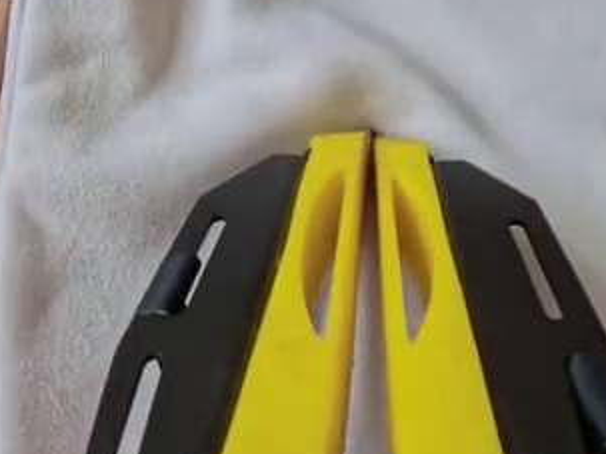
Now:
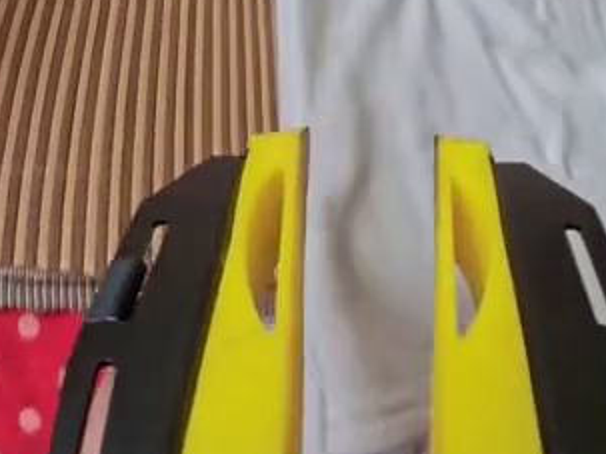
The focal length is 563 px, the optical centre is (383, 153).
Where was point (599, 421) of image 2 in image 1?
on the gripper
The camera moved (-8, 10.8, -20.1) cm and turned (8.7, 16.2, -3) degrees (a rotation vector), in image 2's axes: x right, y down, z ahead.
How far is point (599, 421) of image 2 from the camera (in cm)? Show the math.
In image 1: it moves with the camera, so can't triangulate
Depth by eye ~ 6.9 cm
